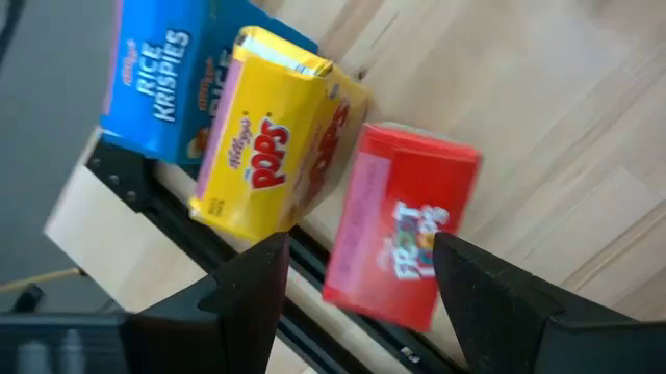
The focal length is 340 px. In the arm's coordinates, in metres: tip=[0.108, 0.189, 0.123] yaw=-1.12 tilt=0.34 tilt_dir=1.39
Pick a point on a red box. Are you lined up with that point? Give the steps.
Red box: at (401, 239)
Going straight down, the gripper lands at: (374, 236)
Gap right in the image ~ 0.010 m
Gap up in the image ~ 0.000 m
Image right, in the arm's axes = (cos(yaw), sin(yaw)) = (cos(-1.12), sin(-1.12)) = (0.436, -0.900)
Image up, in the arm's axes = (-sin(yaw), cos(yaw)) = (0.900, 0.436)
Move = gap right * image right + gap up * image up = 0.010 * (0.436, -0.900) + 0.000 * (0.900, 0.436) = (0.004, -0.009) m
Goal = tip + move = (0.108, 0.189) + (0.004, -0.009) = (0.112, 0.180) m
Length of the move = sqrt(0.004**2 + (-0.009)**2) = 0.010 m
Lined up (within 0.02 m)? 0.010 < 0.02, so yes
